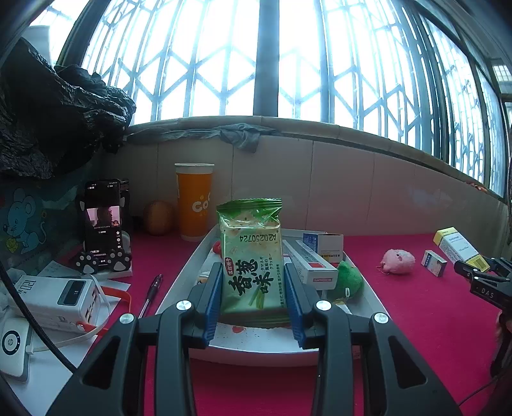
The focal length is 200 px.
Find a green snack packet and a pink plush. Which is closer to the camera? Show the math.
Green snack packet: at (251, 256), depth ≈ 12.0 cm
Pink plush: at (397, 260), depth ≈ 30.2 cm
Compare the depths: 12.0 < 30.2
Closer: green snack packet
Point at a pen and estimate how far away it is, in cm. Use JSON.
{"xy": [152, 289], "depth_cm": 23.8}
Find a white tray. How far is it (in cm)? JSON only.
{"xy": [182, 278], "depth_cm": 23.5}
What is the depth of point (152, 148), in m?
0.436
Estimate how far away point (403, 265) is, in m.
0.294
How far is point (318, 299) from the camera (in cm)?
8.4
